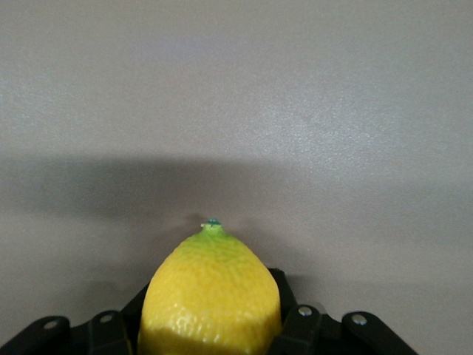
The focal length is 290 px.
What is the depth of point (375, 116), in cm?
14.5
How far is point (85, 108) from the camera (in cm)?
14.6
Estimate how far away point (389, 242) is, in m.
0.149
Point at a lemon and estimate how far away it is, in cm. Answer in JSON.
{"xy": [211, 303], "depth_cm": 10.0}
